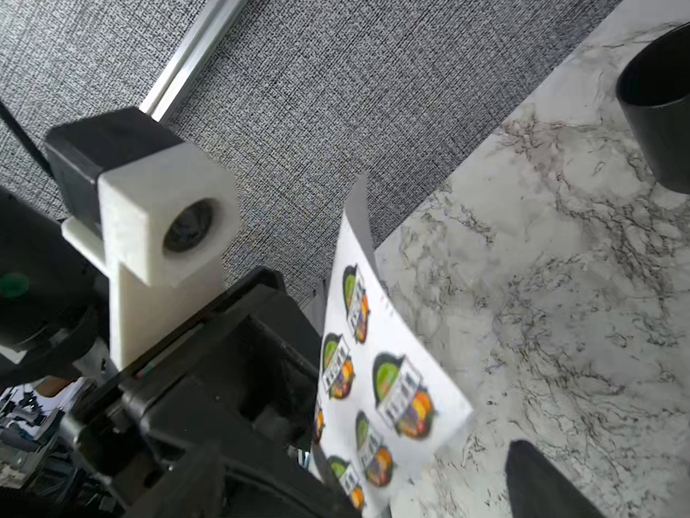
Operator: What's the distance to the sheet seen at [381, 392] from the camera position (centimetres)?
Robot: 9.1
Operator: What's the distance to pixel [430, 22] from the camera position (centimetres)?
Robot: 56.0
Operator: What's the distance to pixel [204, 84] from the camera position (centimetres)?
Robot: 57.4
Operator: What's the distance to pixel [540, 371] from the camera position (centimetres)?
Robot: 32.1
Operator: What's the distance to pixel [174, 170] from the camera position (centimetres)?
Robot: 11.2
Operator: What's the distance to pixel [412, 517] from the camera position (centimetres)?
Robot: 34.4
